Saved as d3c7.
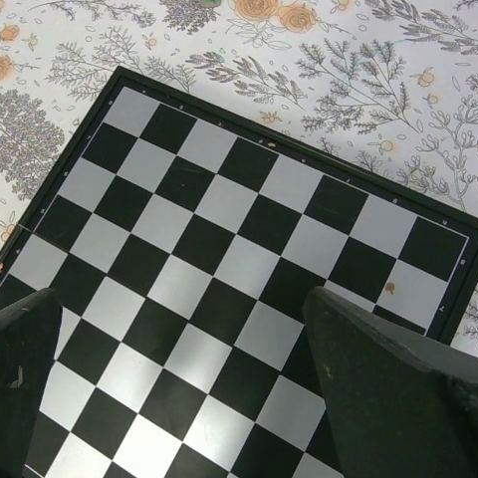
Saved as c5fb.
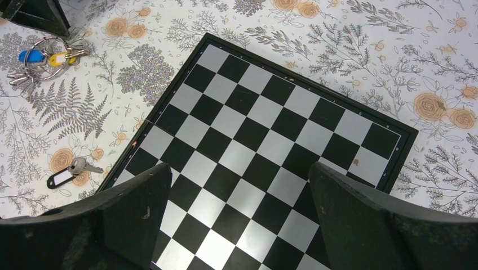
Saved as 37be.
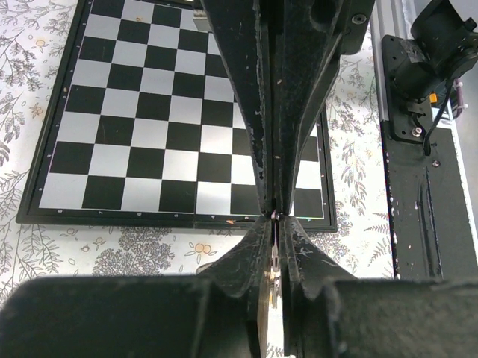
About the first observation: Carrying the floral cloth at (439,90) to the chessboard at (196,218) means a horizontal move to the left in the frame.
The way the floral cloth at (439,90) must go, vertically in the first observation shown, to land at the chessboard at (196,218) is down.
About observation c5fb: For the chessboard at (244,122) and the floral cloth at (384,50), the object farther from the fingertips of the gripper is the floral cloth.
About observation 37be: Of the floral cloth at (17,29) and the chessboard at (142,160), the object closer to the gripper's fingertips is the chessboard.
